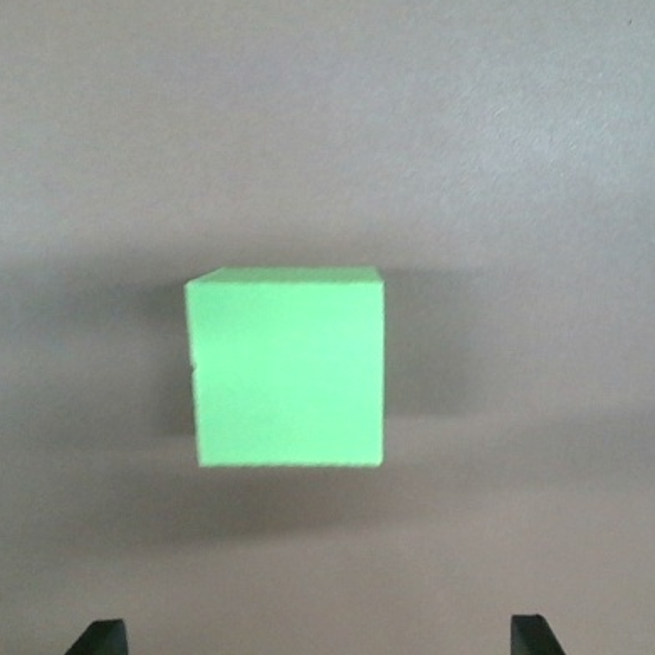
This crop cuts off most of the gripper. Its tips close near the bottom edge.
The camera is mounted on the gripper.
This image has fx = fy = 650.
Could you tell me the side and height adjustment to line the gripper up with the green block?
Left: 0.014m, up: 0.070m.

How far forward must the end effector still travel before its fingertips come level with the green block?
0.050m.

